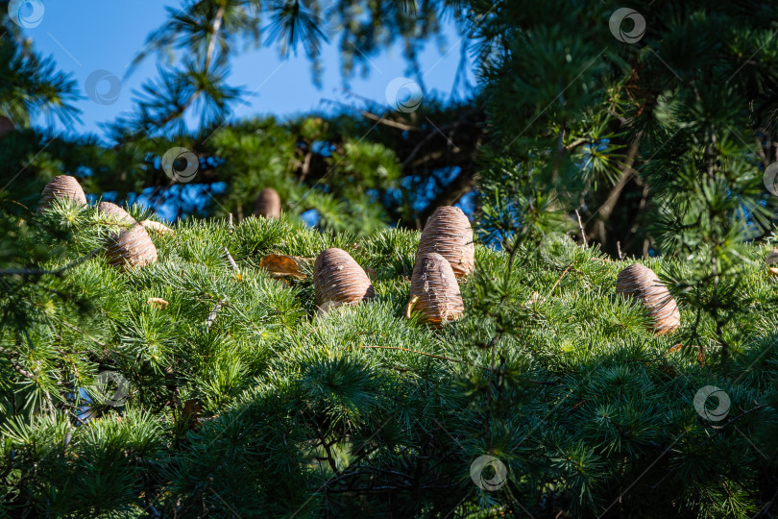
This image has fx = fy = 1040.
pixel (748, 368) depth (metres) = 1.042
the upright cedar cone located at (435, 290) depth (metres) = 1.157
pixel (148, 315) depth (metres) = 1.058
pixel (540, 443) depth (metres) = 0.963
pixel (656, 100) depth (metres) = 0.920
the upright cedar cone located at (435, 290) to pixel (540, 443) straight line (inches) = 9.9
